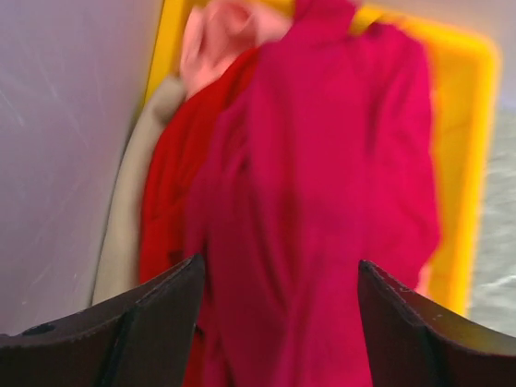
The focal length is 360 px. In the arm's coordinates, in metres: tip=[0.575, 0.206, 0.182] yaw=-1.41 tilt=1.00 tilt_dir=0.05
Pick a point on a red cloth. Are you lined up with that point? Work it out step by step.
Red cloth: at (183, 143)
Going straight down, the gripper lands at: (271, 266)
Gap right in the picture ≈ -0.050 m
Gap up in the picture ≈ 0.071 m
Picture right, in the arm's axes = (cos(yaw), sin(yaw)) = (cos(-1.41), sin(-1.41)) = (0.160, -0.987)
Picture up, in the arm's axes = (-sin(yaw), cos(yaw)) = (0.987, 0.160)
Move = gap right × picture right + gap up × picture up = -0.050 × (0.160, -0.987) + 0.071 × (0.987, 0.160) = (0.062, 0.061) m
New position = tip + move = (0.575, 0.206) + (0.062, 0.061) = (0.637, 0.267) m
Distance to move = √(0.062² + 0.061²) = 0.087 m
Lined up (within 0.02 m)? 0.087 ≥ 0.02, so no
